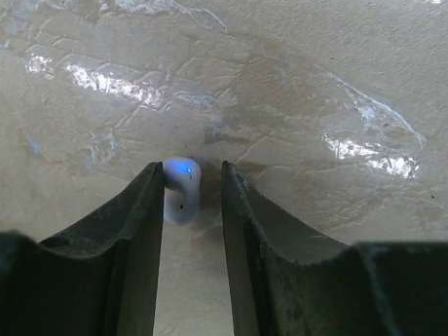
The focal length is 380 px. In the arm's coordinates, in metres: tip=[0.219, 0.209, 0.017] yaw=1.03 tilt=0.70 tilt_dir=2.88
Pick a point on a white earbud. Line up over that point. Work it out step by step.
White earbud: pixel (183, 172)
Going straight down, the gripper lands at: (196, 165)
Gap right in the picture ≈ -0.005 m
Gap up in the picture ≈ -0.003 m
Picture right, in the arm's axes = (cos(yaw), sin(yaw)) = (cos(1.03), sin(1.03)) = (0.515, 0.857)
Picture up, in the arm's axes = (-sin(yaw), cos(yaw)) = (-0.857, 0.515)
Move = gap right × picture right + gap up × picture up = -0.005 × (0.515, 0.857) + (-0.003) × (-0.857, 0.515) = (0.000, -0.006) m
Goal = tip + move = (0.219, 0.209) + (0.000, -0.006) = (0.219, 0.203) m
Length of the move = √(0.000² + (-0.006)²) = 0.006 m
Lined up to begin with (within 0.02 m)? 0.006 < 0.02, so yes
